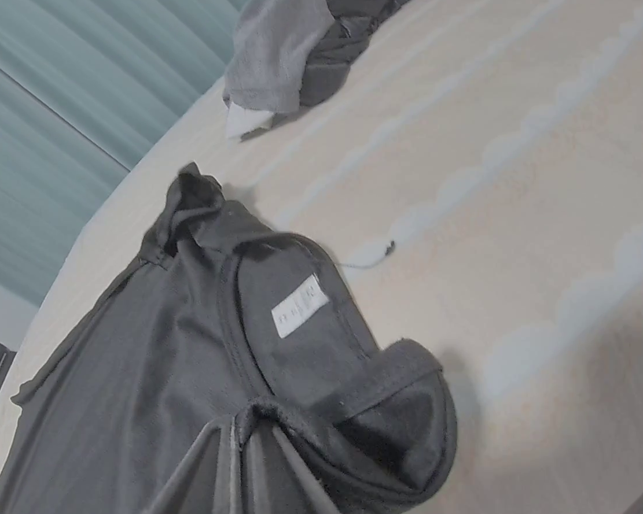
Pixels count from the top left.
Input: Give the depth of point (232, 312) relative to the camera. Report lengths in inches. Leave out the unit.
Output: 6.6
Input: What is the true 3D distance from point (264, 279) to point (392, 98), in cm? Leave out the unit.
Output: 16.4
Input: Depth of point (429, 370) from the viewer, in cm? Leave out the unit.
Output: 9.1
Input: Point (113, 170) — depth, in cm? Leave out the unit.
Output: 137.6
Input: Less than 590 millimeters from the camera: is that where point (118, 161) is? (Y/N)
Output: N
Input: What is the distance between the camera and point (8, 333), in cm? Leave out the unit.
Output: 143.4
